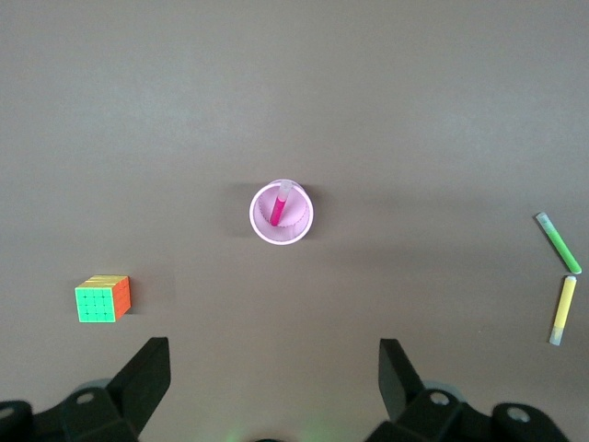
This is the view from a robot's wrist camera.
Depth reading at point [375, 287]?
Its depth is about 63.5 cm.

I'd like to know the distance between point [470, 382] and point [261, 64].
Estimated: 68.6 cm.

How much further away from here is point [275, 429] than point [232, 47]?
by 14.4 cm

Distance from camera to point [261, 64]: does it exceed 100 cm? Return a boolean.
false

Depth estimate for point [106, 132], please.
57.4 cm, roughly.

